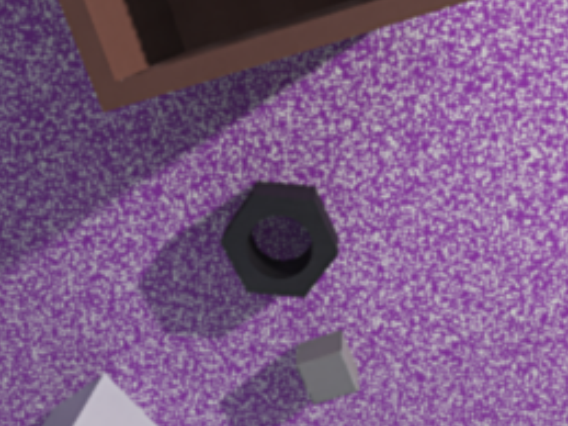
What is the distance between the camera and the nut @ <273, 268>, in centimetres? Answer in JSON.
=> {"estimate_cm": 26.5}
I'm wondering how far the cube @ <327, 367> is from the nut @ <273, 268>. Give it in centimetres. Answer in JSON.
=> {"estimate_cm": 4.5}
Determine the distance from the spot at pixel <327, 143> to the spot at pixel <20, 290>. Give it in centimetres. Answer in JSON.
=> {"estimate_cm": 14.2}
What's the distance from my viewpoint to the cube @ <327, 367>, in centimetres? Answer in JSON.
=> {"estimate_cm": 26.6}
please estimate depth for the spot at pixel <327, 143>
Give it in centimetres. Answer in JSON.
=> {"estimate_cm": 26.1}
